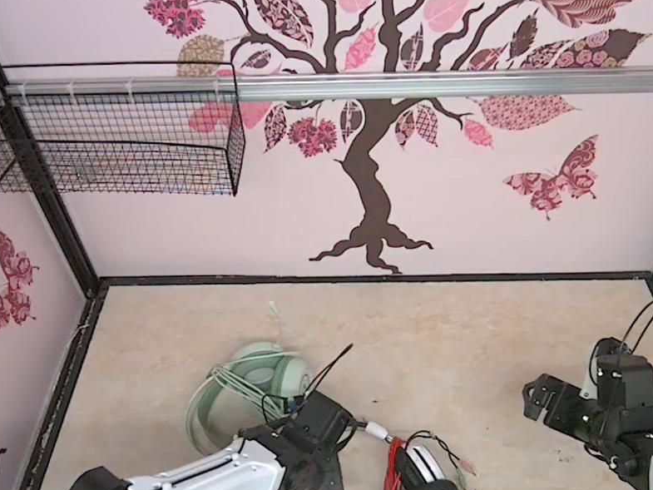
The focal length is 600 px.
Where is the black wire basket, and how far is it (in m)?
(169, 143), 0.806 m
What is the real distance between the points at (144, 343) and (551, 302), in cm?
79.4
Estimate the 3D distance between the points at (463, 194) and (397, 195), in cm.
12.6
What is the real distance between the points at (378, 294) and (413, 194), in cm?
20.6
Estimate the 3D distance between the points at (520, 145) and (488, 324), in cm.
33.2
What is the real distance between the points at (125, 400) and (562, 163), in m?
0.89
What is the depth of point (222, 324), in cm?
118.3
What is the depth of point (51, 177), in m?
1.05
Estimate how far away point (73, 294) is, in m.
1.24
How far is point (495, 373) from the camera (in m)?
1.08
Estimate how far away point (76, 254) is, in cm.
116.9
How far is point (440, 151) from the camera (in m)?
1.07
